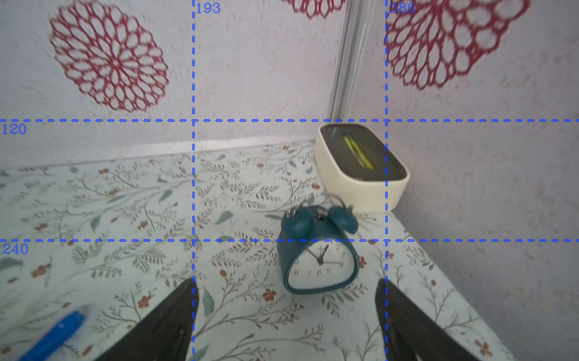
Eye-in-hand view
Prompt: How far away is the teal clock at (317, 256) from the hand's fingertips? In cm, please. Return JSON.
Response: {"value_cm": 14.0}

